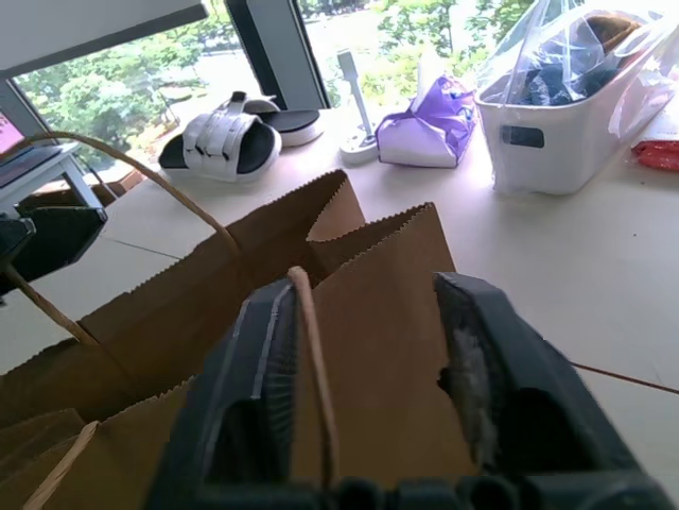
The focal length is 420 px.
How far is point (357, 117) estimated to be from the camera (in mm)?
619

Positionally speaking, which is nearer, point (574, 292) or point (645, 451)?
point (645, 451)

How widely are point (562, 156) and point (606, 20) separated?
12.4cm

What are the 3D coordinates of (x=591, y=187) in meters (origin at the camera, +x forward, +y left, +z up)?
(0.373, -0.232, 0.061)

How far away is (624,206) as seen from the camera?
1.128 feet

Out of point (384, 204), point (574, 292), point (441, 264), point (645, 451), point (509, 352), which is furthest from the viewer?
point (384, 204)

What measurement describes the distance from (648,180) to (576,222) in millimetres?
81

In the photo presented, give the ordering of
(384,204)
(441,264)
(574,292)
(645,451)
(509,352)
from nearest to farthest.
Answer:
(509,352)
(441,264)
(645,451)
(574,292)
(384,204)

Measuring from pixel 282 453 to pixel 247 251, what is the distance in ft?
0.625

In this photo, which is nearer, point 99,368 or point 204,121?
point 99,368

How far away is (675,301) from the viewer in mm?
267

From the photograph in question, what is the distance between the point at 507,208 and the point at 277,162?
1.153 feet

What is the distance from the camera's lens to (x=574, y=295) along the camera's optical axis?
29.4cm

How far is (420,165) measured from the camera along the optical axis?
18.94 inches

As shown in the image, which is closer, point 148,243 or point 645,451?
point 645,451

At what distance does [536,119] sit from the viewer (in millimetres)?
336

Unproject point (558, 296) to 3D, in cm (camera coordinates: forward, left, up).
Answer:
(29.7, -16.1, -3.0)

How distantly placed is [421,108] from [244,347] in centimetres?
44.4

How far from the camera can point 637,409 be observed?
22.7 cm

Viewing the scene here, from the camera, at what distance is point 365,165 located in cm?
53.8

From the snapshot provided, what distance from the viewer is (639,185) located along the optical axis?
1.169ft

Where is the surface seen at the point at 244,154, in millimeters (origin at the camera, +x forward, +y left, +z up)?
(596, 128, 144)

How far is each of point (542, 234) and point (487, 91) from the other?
0.139 metres
